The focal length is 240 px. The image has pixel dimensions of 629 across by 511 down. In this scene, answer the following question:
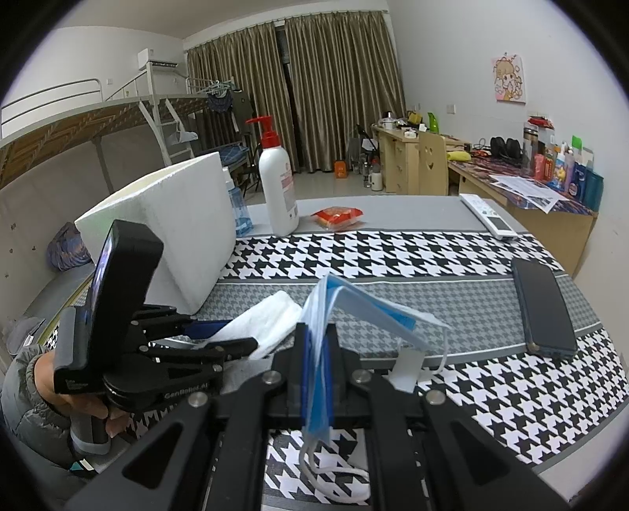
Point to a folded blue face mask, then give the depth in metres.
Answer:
(354,302), 0.141 metres

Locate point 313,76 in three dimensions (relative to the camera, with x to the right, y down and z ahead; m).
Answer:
(-0.019, -2.858, 2.767)

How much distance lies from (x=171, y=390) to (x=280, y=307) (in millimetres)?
141

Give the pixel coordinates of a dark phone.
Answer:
(544, 310)

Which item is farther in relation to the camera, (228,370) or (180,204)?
(180,204)

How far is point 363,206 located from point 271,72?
12.305ft

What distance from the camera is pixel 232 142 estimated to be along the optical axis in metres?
3.413

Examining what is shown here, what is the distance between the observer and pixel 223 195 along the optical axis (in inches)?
13.04

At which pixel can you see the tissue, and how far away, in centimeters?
(267, 320), 22.8 centimeters

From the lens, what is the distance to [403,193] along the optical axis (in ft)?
5.923

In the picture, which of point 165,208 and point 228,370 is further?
point 165,208

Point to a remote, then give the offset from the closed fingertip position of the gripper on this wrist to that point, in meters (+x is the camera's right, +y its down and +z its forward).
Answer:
(488,216), offset (0.312, -0.129, 0.217)

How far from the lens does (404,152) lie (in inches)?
61.03

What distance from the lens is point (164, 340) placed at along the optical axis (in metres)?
0.237

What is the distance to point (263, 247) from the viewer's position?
0.382 meters

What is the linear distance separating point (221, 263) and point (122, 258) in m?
0.250

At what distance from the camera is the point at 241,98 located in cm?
281.2

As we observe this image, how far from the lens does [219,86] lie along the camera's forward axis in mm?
2292

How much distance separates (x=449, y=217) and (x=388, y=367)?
33.5 cm

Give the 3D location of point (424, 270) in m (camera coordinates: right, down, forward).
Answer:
(0.140, 0.003, 0.285)

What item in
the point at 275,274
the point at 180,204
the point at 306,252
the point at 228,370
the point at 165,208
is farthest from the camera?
the point at 306,252
